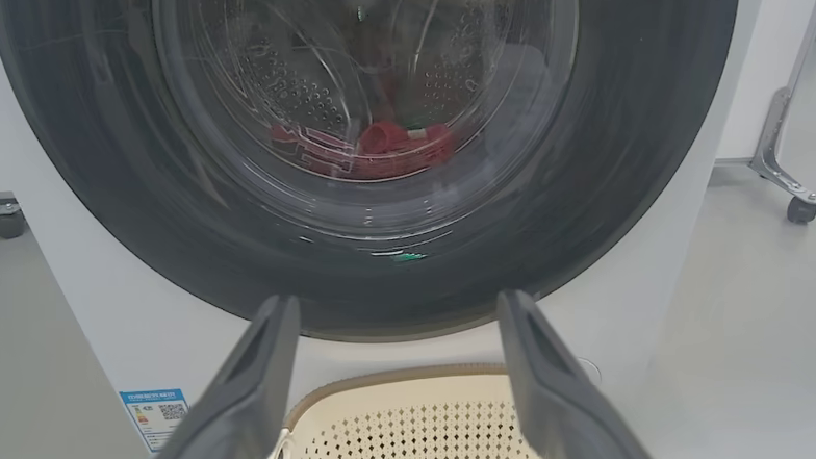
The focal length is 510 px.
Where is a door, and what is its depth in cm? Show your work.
Location: (638, 59)
Edges: (16, 96), (713, 96)
Size in the image = 713 - 16 = 697 px
True size ≈ 45.0 cm
Depth = focal length · true size / size in the image = 510 · 45.0 / 697 = 32.9 cm
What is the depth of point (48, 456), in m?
0.610
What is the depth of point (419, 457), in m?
0.563
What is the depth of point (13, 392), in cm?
69.3
